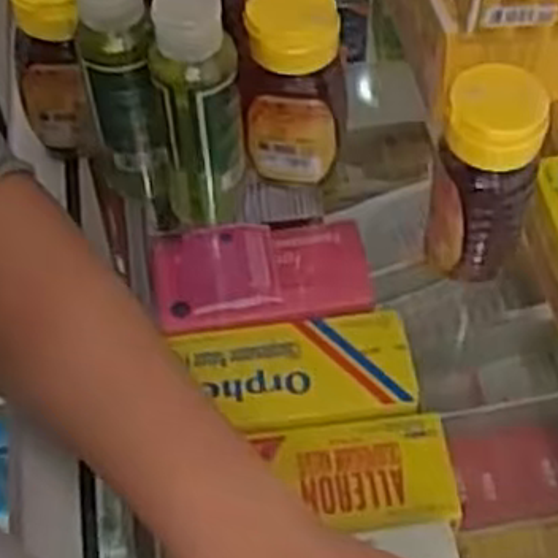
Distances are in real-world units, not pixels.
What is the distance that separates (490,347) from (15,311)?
0.600 m

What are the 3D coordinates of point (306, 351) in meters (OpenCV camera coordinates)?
(0.017, 0.044, 0.655)

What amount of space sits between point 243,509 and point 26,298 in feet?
0.372

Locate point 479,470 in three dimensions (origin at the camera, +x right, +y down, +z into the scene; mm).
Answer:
(163, 155, 878)

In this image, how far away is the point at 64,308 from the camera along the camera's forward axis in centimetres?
39.9

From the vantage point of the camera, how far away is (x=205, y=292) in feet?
2.183

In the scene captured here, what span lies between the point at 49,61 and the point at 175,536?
0.228m

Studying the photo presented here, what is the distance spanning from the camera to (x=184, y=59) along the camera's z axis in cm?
42.4

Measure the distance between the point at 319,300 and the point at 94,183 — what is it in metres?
0.188

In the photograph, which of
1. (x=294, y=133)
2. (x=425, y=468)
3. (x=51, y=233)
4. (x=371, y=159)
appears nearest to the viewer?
(x=51, y=233)

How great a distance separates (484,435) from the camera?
34.54 inches

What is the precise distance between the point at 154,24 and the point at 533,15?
0.561ft

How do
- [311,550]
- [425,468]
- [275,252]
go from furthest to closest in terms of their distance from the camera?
1. [275,252]
2. [425,468]
3. [311,550]

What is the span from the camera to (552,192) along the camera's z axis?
0.702m

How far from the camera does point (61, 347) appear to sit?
0.398 metres

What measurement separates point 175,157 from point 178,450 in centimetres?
14.8

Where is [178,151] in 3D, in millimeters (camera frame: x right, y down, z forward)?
(-44, -56, 469)

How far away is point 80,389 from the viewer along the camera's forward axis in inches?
15.66

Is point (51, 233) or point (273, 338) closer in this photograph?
point (51, 233)

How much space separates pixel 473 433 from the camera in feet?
2.884

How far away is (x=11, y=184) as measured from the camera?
446 mm

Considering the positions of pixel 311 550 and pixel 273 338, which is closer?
pixel 311 550

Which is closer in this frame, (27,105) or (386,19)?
(27,105)
